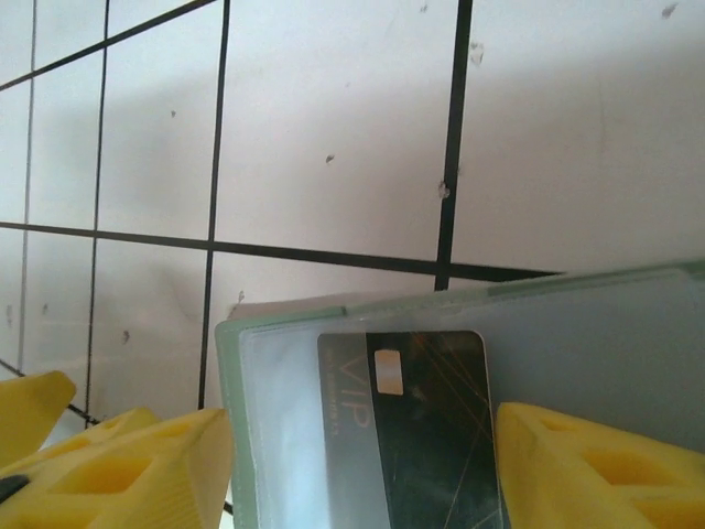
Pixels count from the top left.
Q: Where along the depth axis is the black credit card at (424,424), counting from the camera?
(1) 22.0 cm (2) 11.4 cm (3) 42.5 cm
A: 2
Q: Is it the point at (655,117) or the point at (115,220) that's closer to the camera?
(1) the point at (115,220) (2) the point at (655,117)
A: 2
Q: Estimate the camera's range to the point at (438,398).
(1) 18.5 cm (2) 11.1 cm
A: 2
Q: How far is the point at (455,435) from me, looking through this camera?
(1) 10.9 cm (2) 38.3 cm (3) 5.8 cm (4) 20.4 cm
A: 1
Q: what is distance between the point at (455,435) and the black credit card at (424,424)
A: 0.8 cm.
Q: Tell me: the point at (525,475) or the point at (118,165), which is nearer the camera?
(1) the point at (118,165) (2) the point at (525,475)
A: 2
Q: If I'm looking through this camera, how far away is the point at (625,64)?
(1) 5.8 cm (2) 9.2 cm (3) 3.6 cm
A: 2
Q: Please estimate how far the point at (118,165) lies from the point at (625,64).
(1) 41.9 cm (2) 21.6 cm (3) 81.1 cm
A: 2
